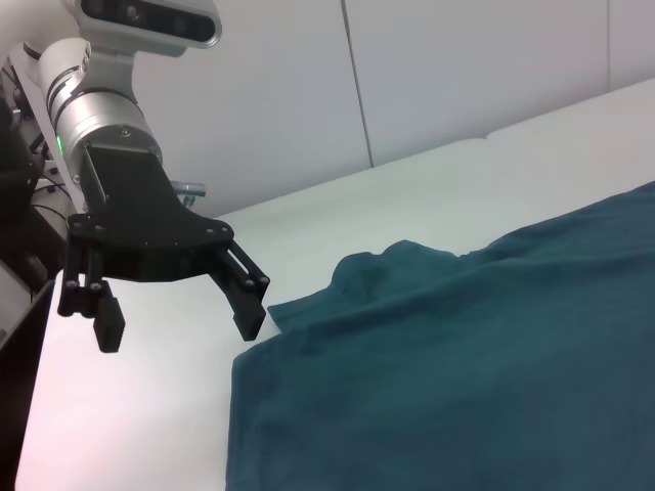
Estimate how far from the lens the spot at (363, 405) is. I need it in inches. It's about 17.2 inches away.
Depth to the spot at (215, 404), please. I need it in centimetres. The depth is 48.2 centimetres.
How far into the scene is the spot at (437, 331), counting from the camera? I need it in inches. 19.3 inches or so.
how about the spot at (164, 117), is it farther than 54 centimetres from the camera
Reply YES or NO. YES.
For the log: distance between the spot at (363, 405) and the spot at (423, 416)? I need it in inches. Just about 1.7 inches.
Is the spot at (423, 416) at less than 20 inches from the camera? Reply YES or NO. YES.
